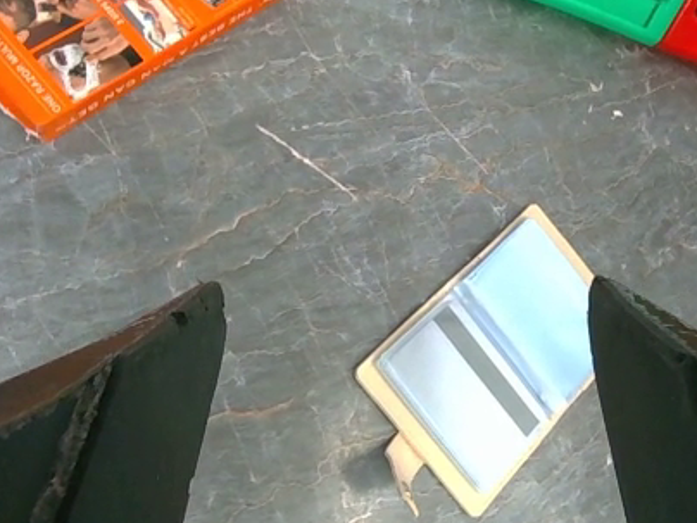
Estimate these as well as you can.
**i need the depth for the spot at <414, 132>**
406 mm

**Between the spot at <11, 306> and the spot at <385, 38>, how much farther out is the latter?**
87 mm

**Along the viewing direction, how far away is the spot at <328, 461>?**
353 mm

**Let me know the depth of the spot at <37, 30>.**
327 mm

